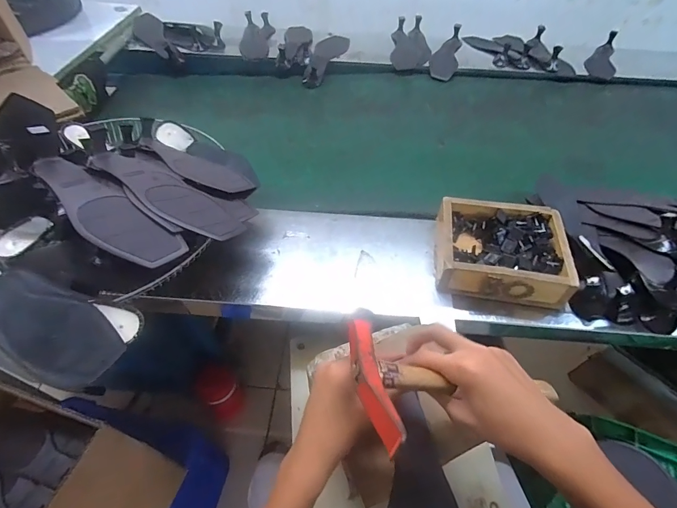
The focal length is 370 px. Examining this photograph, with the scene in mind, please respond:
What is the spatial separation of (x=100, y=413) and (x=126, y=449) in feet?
1.283

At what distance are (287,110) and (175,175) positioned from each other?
47.7 cm

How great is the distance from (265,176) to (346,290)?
0.343 metres

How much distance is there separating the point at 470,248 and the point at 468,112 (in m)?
0.501

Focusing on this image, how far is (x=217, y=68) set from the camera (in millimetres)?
1063

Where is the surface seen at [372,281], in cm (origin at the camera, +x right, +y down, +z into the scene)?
(5.2, 4.2, 56.9)

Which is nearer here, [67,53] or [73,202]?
[73,202]

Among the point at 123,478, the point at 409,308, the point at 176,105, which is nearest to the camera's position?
the point at 409,308

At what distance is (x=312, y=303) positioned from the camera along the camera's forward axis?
1.802 ft

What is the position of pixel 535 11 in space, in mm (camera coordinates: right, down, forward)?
(912, -1125, 1708)

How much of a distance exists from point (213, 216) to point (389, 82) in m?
0.691

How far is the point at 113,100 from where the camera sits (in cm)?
102.7

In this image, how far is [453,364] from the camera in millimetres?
323

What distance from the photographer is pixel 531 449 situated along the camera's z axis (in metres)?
0.293

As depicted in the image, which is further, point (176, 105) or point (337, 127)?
point (176, 105)

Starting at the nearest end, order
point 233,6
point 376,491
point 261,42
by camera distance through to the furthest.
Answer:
point 376,491 < point 261,42 < point 233,6

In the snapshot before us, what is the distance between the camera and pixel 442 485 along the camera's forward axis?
38.2cm

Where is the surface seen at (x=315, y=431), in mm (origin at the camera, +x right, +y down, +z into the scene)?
(-22, 167, 347)

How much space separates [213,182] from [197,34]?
739 millimetres

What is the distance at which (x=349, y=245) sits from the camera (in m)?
0.607

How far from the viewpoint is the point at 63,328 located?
418 mm

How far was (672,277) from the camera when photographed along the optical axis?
18.97 inches

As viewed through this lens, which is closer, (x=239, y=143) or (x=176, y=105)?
(x=239, y=143)
